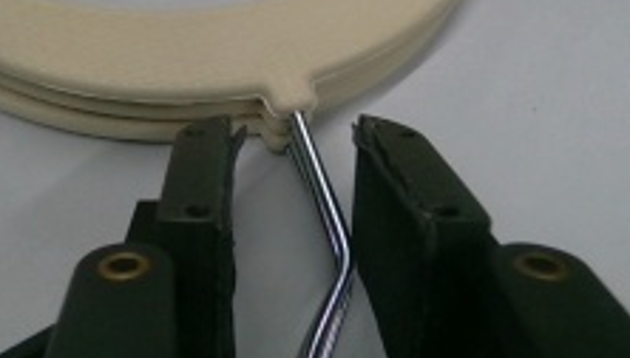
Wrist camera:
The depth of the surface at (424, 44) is 137 mm.
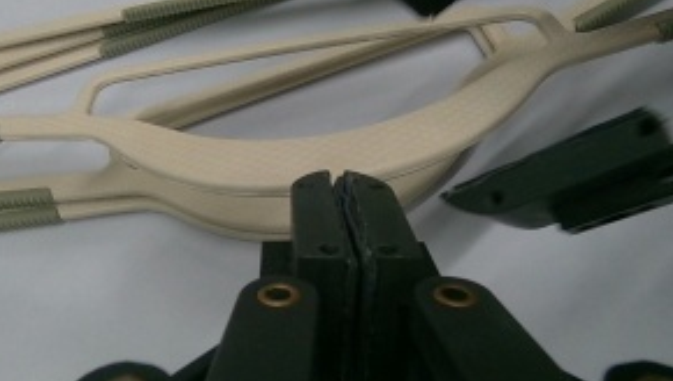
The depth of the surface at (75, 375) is 155 mm.
